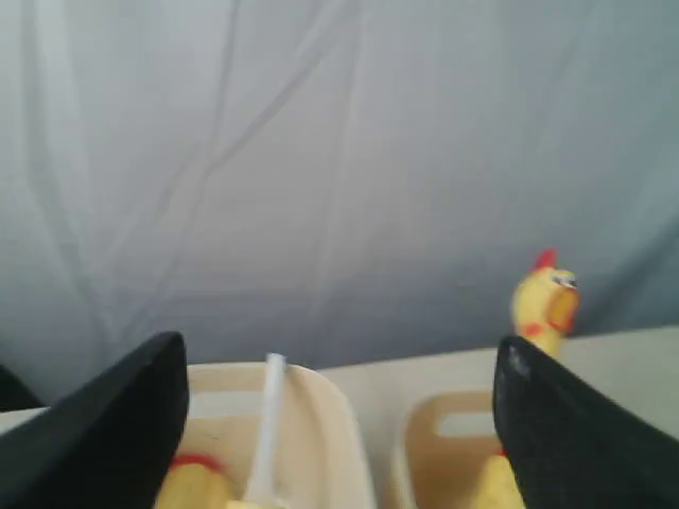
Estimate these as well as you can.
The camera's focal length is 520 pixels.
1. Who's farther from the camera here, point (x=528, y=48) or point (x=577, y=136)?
Point (x=577, y=136)
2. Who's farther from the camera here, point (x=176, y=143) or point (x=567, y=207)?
Point (x=567, y=207)
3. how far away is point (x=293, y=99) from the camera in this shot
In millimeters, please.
506 millimetres
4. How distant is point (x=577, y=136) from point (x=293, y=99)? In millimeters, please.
339 millimetres
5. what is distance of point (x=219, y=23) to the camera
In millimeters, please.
454 millimetres
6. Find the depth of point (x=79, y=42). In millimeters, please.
444 millimetres
